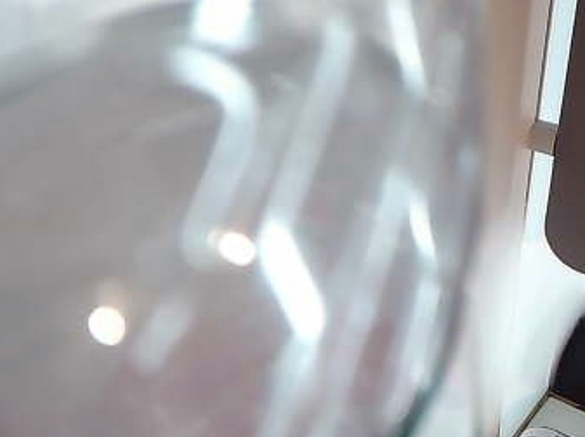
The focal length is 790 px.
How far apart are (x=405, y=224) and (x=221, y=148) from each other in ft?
0.582

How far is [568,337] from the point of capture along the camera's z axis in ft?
2.922

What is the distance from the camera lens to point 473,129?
499 millimetres

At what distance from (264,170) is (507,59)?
0.257 metres

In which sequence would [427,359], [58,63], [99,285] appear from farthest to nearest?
[427,359]
[99,285]
[58,63]

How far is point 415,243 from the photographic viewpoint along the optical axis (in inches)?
18.29

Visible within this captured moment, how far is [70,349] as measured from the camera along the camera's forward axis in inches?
10.22

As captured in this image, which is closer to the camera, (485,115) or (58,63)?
(58,63)

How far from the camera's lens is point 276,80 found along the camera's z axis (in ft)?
1.025

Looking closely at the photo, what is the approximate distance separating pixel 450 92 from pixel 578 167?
0.167 metres

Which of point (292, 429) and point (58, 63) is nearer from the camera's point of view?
point (58, 63)

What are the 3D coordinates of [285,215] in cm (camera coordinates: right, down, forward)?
(-0.3, -0.1, 34.1)

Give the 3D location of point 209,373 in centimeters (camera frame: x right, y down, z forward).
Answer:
(-3.4, 6.4, 32.4)

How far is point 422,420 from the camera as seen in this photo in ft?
1.820

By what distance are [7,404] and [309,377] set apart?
0.585 feet

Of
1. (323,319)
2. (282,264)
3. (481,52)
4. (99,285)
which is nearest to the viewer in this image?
(99,285)

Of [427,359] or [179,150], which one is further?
[427,359]

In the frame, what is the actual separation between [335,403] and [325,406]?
0.035 ft

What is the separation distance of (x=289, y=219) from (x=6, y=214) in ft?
0.457

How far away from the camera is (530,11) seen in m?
0.517

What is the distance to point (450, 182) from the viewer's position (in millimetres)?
488

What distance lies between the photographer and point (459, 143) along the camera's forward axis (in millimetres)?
486

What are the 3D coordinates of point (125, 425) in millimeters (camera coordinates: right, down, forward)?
(-61, 76, 290)
